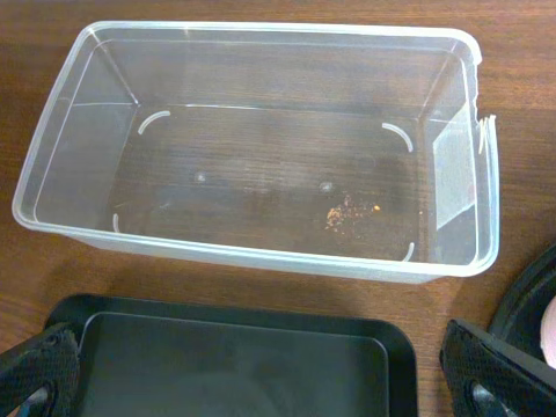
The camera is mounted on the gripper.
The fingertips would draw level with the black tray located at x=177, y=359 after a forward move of 5.7 inches.
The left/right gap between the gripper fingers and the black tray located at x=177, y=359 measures 2.7 inches to the left.
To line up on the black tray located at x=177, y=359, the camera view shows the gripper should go down.
